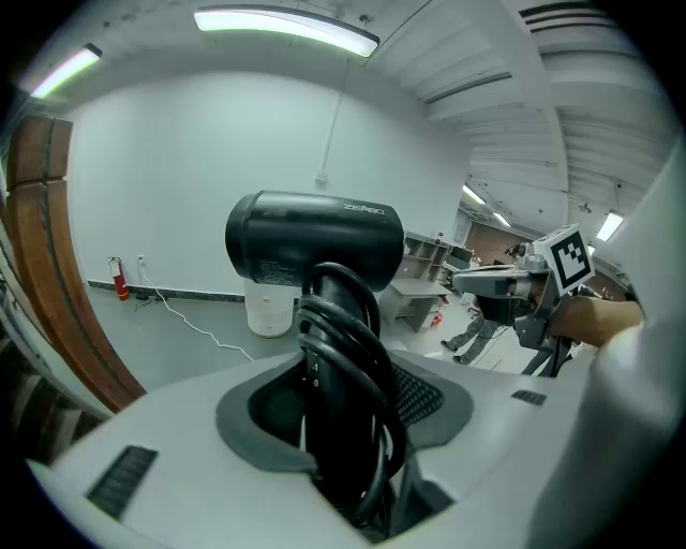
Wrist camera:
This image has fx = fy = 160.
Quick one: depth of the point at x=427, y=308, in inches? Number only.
78.8
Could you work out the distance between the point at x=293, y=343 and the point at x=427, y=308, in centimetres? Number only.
171.3
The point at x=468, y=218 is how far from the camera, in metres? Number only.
4.976
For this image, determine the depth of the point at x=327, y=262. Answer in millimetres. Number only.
112
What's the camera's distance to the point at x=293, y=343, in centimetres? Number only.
126.5
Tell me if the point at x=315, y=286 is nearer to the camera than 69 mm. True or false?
False.
